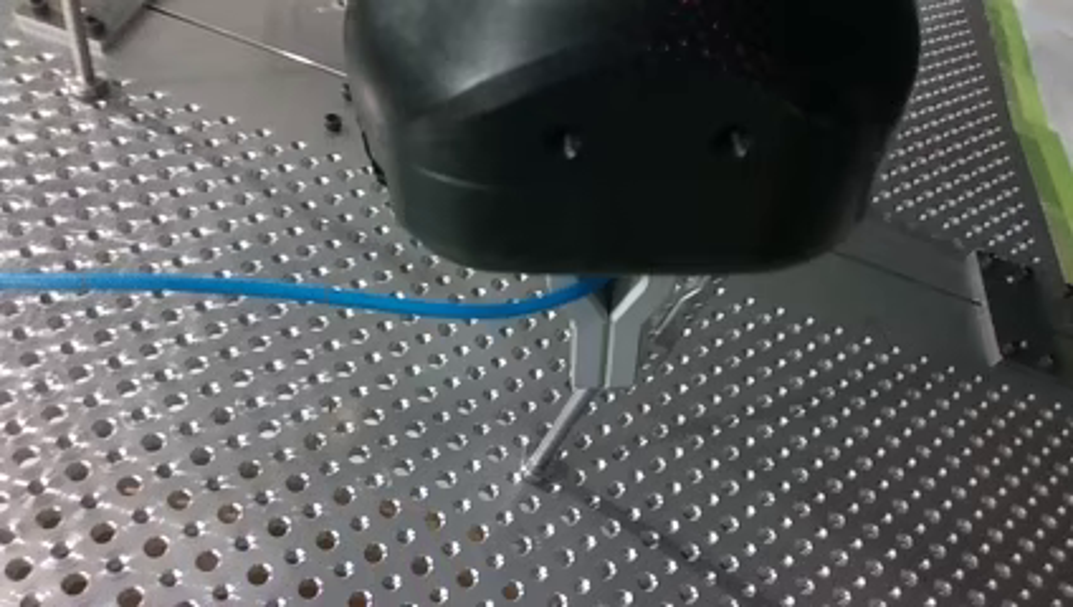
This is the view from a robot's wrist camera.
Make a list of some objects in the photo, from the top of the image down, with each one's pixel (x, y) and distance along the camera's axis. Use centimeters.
- metal post: [87, 84], 40.6 cm
- black metal bracket: [1018, 324], 52.8 cm
- metal post: [537, 464], 35.2 cm

